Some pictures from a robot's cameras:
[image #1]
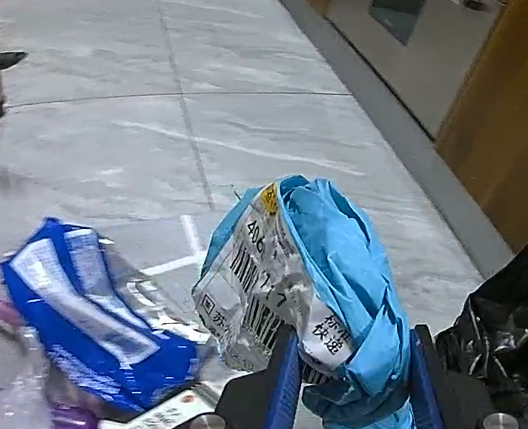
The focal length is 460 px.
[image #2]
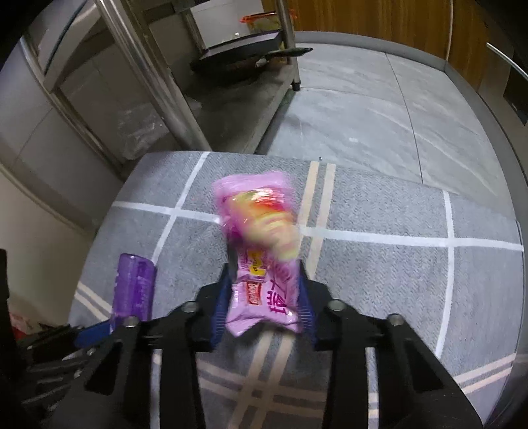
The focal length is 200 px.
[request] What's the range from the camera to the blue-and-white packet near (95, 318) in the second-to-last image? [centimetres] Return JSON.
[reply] {"estimate_cm": 29.3}
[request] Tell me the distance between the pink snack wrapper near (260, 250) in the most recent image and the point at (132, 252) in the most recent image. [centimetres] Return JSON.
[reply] {"estimate_cm": 14.5}
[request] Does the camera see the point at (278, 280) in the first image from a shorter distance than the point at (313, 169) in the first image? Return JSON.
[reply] {"estimate": true}
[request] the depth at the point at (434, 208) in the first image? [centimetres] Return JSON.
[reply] {"estimate_cm": 88.3}
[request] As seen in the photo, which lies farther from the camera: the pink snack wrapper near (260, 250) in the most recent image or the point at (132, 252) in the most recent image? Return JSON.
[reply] {"estimate": "point at (132, 252) in the most recent image"}
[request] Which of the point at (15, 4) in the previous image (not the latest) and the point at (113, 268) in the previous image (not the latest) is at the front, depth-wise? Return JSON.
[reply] {"estimate": "point at (113, 268) in the previous image (not the latest)"}
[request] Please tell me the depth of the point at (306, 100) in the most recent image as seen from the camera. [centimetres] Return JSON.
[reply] {"estimate_cm": 59.9}
